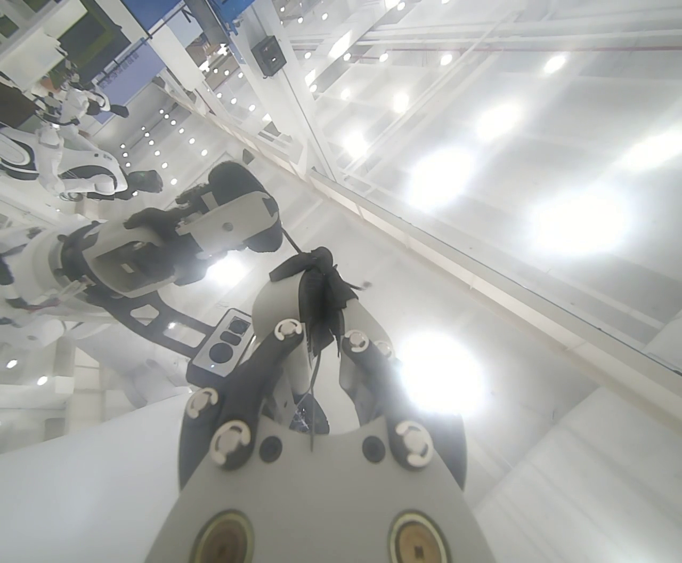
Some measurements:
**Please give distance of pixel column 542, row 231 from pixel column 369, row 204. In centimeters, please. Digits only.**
240.9

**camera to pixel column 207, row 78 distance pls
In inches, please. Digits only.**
201.6

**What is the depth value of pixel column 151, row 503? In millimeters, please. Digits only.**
317

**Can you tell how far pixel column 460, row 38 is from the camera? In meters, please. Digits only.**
4.006

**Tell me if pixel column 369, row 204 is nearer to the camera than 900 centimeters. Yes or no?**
Yes

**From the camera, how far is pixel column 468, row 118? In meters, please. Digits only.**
3.707

